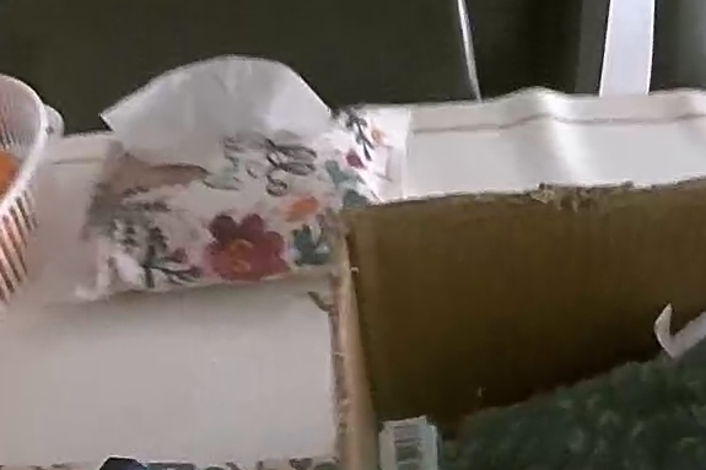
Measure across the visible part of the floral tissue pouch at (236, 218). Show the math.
True size ≈ 8.4 cm
Endpoints: (224, 139), (246, 281)
Size in the image = sqrt((246 - 224)^2 + (281 - 139)^2) = 144 px
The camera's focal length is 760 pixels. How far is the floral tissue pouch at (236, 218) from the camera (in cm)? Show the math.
Distance from the camera = focal length * true size / size in the image = 760 * 8.4 / 144 = 44.3 cm
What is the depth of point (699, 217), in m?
0.28
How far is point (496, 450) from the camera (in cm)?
27.7
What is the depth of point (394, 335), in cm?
30.9
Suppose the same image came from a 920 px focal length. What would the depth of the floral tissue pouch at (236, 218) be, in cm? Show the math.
Distance from the camera = focal length * true size / size in the image = 920 * 8.4 / 144 = 53.7 cm
